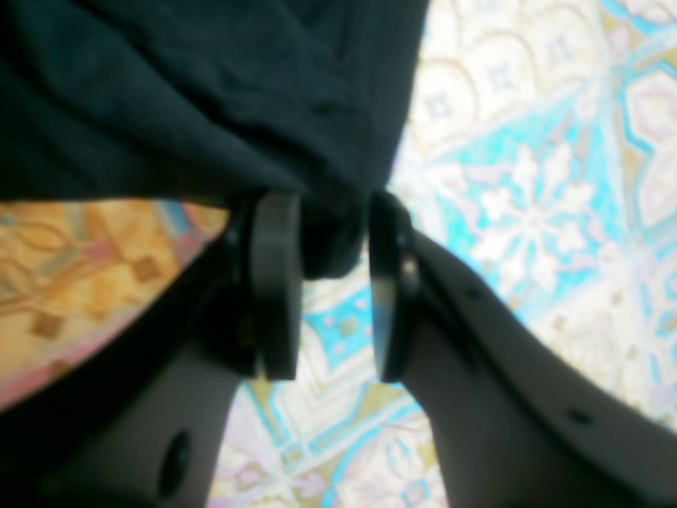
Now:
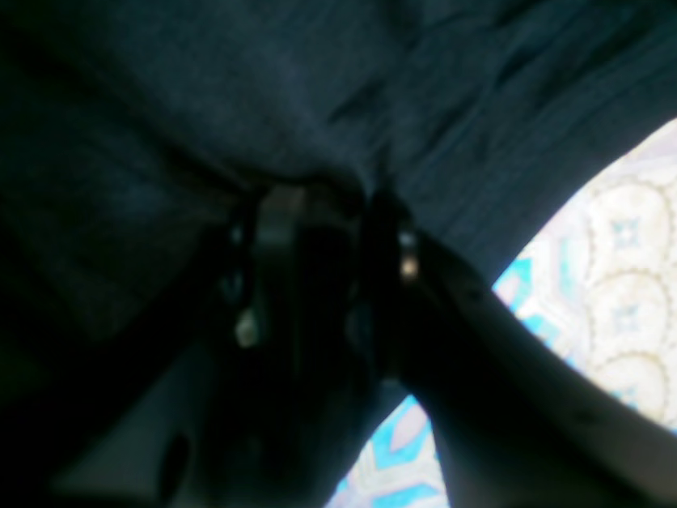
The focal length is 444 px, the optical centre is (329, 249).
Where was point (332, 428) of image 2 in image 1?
[130, 135]
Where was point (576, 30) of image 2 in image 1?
out of view
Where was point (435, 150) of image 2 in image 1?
out of view
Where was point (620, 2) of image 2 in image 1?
out of view
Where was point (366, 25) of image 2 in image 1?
out of view
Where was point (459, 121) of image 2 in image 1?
out of view
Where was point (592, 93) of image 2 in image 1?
out of view
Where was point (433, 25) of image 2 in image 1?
out of view
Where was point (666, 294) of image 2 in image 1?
out of view
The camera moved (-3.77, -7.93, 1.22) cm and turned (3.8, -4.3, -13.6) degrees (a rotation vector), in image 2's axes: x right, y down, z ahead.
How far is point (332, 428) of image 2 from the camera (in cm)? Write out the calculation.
In image 1: (130, 135)
Lens distortion: small
Corrected for the turn = (130, 135) rotated by (-3.8, 4.3, 13.6) degrees = (199, 131)
Shift in y = 131 − 428 = -297 px
Pixels from centre = 131 − 249 = -118 px
Depth = (focal length × move down − pixels from centre × move ahead) / shift = (444 × (-7.93) − (-118) × 1.22) / (-297) = (-3520.92 − (-143.96)) / (-297) = -3376.96 / (-297) = 11.4 cm
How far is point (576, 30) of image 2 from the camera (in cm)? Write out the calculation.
In image 1: out of view, so can't triangulate
Depth ≈ 11.2 cm
